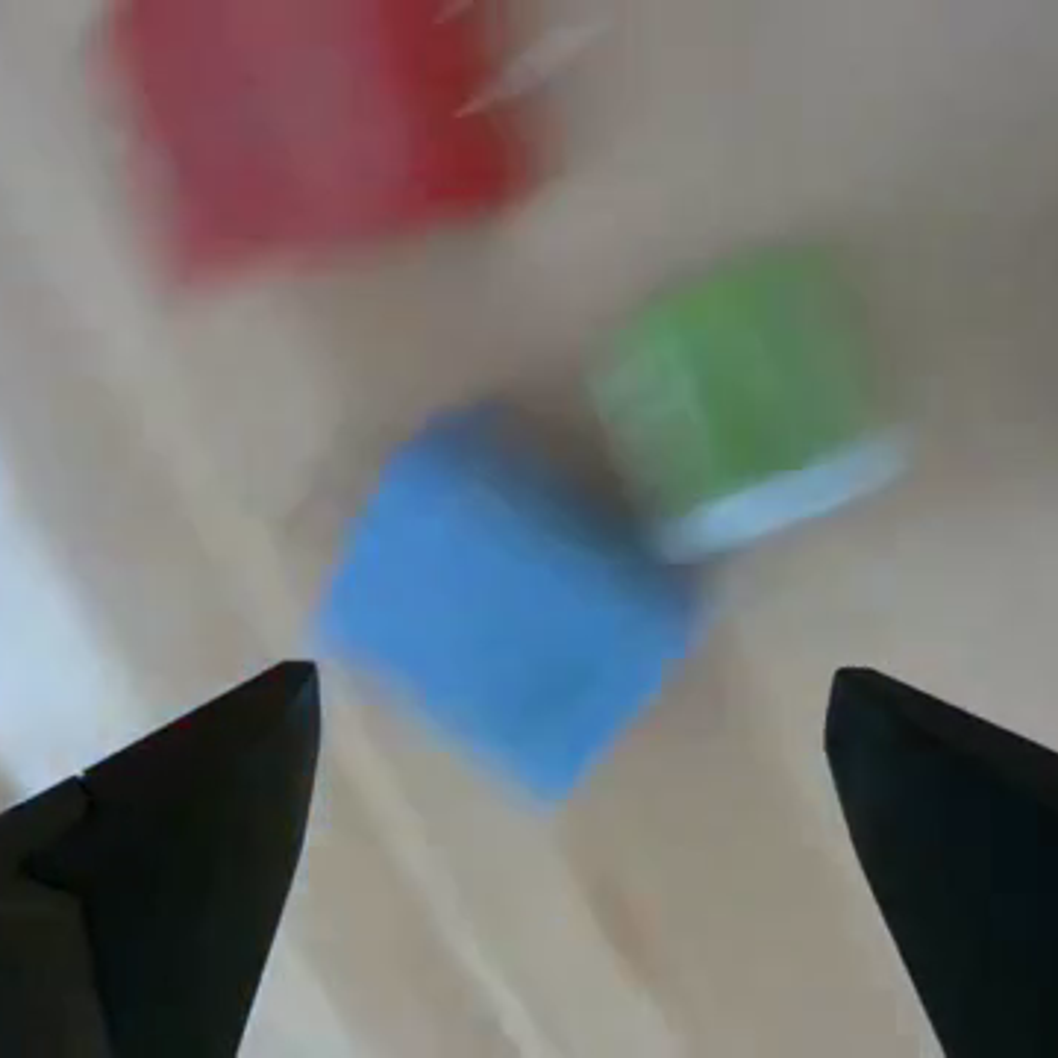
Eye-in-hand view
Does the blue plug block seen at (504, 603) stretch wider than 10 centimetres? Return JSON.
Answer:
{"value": false}
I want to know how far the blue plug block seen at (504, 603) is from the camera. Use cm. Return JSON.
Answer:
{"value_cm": 15.4}
